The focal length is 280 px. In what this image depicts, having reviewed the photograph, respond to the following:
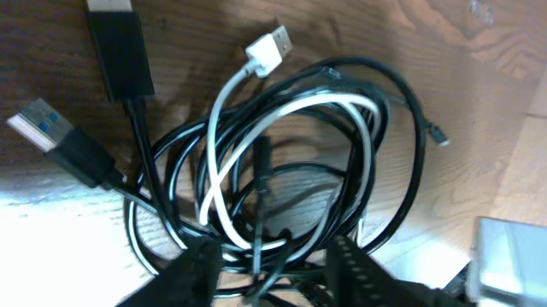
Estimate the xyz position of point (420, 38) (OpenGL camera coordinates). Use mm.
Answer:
(124, 99, -235)

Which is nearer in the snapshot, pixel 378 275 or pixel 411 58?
pixel 378 275

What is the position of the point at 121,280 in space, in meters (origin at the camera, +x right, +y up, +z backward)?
(-0.069, -0.057, -0.124)

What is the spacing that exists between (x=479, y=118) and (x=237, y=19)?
447 millimetres

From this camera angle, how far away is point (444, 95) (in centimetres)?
30.3

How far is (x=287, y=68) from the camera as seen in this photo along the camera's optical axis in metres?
0.151

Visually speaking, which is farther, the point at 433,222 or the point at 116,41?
the point at 433,222

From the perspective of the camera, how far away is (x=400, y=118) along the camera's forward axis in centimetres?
25.2

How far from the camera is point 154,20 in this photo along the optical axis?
10.3cm

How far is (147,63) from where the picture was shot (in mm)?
98

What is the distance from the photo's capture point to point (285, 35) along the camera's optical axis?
0.432ft

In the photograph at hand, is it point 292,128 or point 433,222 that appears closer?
point 292,128

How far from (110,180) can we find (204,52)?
0.209 feet

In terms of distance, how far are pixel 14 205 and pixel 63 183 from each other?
15mm

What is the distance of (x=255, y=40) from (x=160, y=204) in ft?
0.281

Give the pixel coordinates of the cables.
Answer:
(257, 170)

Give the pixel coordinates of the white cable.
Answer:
(267, 51)

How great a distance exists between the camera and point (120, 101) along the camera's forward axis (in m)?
0.097

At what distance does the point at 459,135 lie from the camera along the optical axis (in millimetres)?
380
